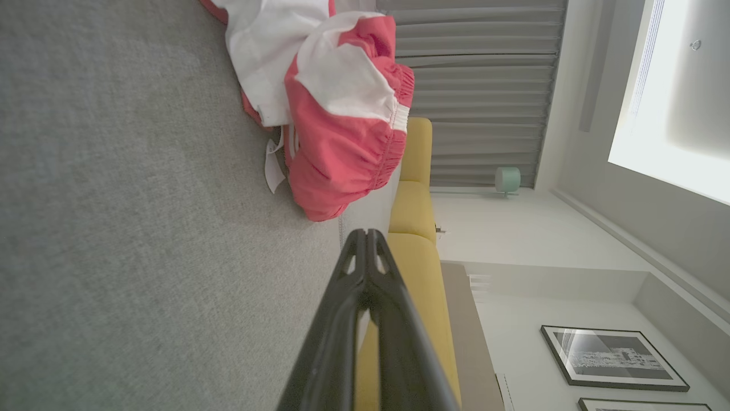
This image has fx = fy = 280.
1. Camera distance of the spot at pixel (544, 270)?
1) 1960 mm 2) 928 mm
1
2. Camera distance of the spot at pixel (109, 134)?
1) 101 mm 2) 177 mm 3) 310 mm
1
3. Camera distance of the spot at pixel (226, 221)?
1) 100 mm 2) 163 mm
2
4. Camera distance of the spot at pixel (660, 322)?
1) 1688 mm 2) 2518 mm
1
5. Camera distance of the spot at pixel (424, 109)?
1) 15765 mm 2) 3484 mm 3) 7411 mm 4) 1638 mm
2
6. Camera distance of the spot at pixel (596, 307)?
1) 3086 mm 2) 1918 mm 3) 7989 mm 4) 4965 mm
2
